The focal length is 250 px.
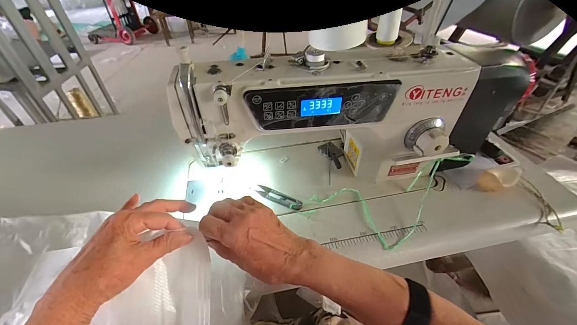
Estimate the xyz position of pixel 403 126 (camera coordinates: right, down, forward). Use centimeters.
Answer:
(17.7, -5.5, 39.0)

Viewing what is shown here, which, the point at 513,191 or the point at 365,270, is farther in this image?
the point at 513,191

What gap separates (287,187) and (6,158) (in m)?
0.651

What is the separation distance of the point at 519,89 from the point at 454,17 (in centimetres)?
162.3

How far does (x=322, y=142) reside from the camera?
0.554m

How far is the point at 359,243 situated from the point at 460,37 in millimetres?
2425

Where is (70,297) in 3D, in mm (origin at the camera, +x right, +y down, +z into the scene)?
(-176, 109, 205)

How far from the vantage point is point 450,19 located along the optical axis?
64.57 inches

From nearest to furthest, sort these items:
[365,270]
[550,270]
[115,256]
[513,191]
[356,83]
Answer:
[115,256] < [365,270] < [356,83] < [513,191] < [550,270]

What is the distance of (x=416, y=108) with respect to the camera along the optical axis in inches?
14.65

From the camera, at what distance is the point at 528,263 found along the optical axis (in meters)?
0.489

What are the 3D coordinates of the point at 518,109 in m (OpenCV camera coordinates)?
(1.048, -0.240, 1.159)

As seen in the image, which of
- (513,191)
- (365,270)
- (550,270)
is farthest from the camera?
(550,270)

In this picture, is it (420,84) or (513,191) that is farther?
(513,191)

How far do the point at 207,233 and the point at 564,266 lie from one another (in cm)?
65.3

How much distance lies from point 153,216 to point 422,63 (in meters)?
0.391

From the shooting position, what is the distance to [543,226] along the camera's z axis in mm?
379

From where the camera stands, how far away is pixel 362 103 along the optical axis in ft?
1.152

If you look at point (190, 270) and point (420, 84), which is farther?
point (420, 84)

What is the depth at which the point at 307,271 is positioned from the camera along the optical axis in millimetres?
275

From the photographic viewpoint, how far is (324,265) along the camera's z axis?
27.9 centimetres

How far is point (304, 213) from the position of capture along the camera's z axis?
0.423m

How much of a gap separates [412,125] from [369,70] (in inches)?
4.75
